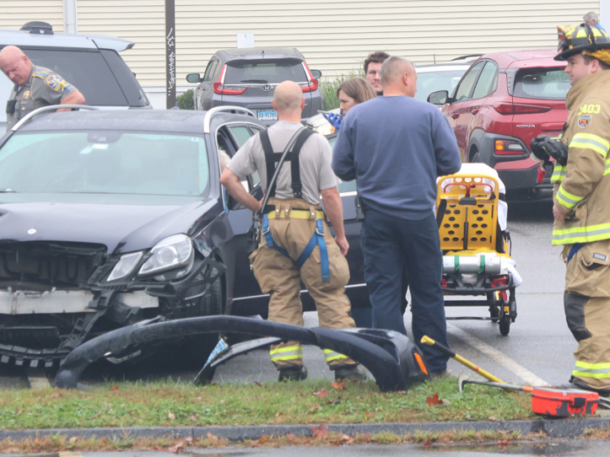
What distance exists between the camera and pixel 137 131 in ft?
52.4

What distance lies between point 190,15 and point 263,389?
1653 inches

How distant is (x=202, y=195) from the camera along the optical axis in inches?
587

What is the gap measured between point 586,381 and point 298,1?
139 ft

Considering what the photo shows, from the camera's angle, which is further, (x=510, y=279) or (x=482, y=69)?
(x=482, y=69)

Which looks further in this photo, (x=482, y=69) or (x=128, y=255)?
(x=482, y=69)

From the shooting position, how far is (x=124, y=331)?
12089 mm

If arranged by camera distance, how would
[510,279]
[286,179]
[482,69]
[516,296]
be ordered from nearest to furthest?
[286,179], [510,279], [516,296], [482,69]

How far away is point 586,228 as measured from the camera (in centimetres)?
1209

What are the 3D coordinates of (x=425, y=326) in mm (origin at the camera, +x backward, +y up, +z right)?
(-13168, -537, 659)

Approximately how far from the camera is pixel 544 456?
1046 cm

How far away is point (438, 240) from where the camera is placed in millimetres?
12997

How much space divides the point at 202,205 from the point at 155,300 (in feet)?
4.75

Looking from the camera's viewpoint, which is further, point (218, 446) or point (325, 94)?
point (325, 94)

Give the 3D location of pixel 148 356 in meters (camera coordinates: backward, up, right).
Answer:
(-13.32, -0.71, -0.87)

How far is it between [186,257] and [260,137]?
0.81 metres

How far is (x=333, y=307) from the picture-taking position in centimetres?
1334

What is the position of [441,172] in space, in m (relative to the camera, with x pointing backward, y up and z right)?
(-13.08, 0.30, 0.74)

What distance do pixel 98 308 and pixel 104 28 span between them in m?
40.6

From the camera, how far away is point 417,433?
35.8 ft

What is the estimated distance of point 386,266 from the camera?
42.5 ft

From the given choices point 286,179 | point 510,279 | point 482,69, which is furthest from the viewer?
point 482,69

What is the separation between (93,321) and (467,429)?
2787 mm
